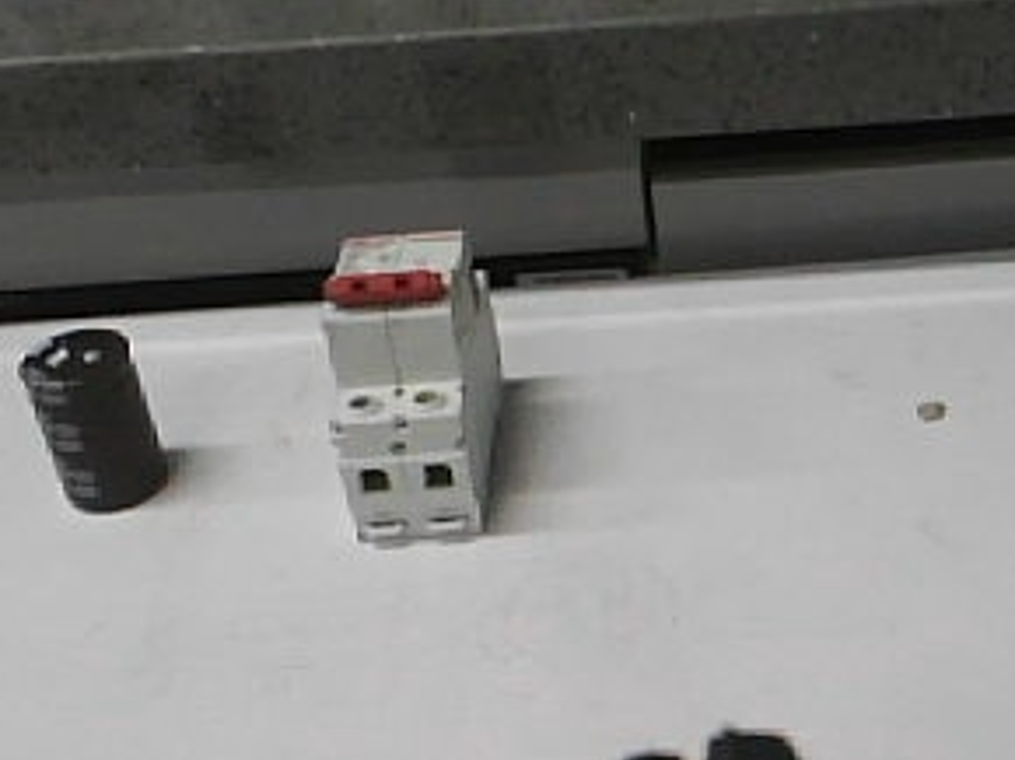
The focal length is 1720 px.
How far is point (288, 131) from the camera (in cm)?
54.8
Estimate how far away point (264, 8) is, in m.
0.558
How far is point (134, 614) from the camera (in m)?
0.467
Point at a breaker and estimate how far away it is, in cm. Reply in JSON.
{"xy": [407, 316], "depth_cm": 45.8}
